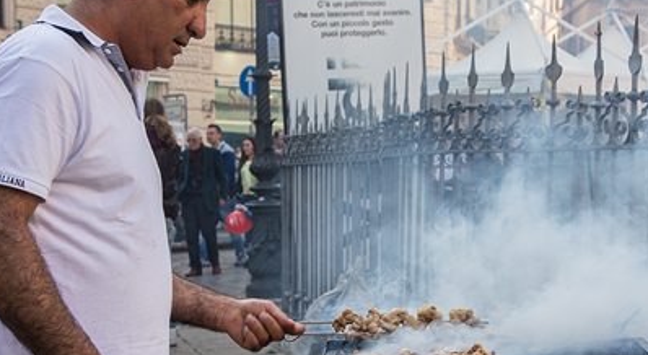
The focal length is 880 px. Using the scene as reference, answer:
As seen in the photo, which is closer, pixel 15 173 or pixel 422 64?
pixel 15 173

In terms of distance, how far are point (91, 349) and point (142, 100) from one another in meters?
0.75

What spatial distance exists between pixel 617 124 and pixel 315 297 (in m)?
3.80

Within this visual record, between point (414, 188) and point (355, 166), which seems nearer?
point (414, 188)

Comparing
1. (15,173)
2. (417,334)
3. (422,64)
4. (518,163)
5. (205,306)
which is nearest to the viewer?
(15,173)

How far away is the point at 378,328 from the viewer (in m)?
2.97

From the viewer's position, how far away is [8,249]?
1.74m

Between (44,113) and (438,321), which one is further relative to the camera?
(438,321)

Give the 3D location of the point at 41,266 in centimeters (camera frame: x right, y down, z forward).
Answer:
(-56, 18, 176)

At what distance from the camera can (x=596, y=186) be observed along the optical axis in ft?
13.2

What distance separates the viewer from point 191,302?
2.49m

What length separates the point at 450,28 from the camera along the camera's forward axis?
154ft

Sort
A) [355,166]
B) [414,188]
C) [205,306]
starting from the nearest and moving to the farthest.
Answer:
[205,306], [414,188], [355,166]

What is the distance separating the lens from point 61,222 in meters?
1.89

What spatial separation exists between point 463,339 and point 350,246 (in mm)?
3489

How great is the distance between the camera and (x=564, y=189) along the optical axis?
4.38 m

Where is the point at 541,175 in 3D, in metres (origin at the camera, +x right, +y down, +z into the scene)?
(1.10, -0.01, 4.45)

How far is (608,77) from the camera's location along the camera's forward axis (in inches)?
529

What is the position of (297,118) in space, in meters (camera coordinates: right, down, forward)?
(-0.23, -0.51, 7.73)

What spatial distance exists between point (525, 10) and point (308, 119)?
9.19 m

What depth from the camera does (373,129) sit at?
5.99m

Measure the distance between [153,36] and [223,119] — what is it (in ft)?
96.8

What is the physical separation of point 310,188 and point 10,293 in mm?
5604
